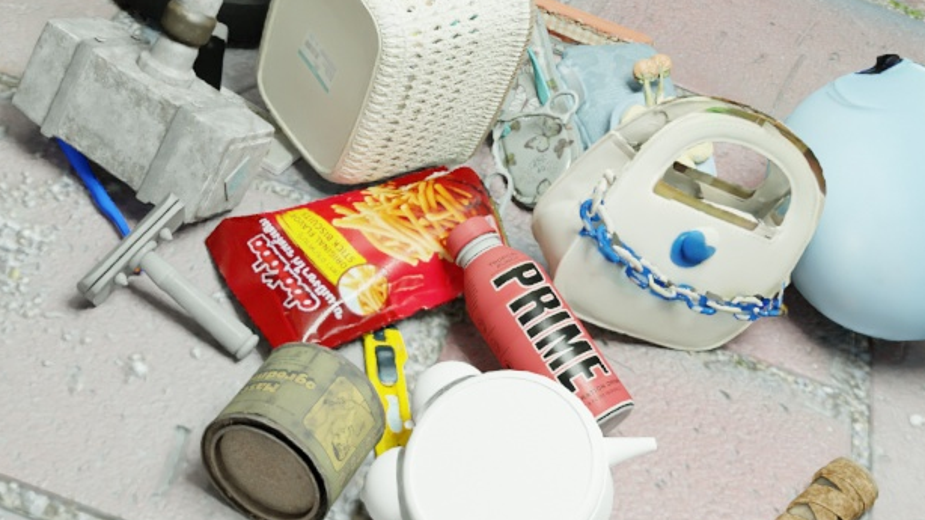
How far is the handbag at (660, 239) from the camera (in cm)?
101.8
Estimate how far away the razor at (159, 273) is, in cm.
94.0
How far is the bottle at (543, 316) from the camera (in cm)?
97.3
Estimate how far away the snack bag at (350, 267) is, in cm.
102.2
